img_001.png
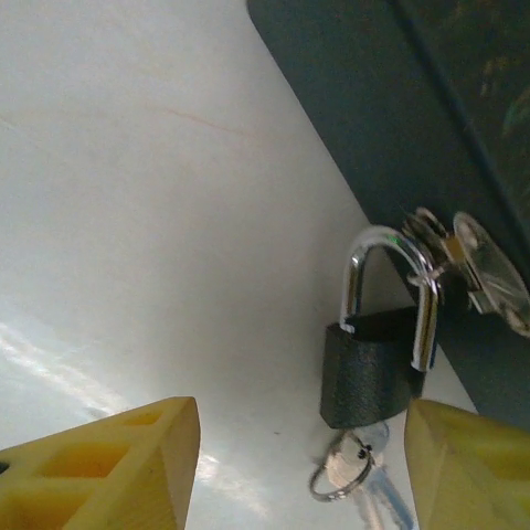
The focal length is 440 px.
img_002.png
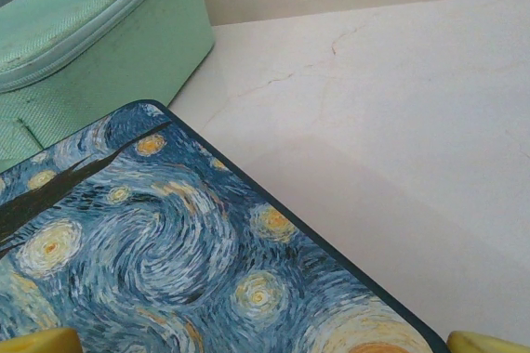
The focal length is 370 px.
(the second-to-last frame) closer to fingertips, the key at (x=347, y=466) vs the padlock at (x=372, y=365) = padlock
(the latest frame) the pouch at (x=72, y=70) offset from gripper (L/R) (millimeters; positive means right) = -110
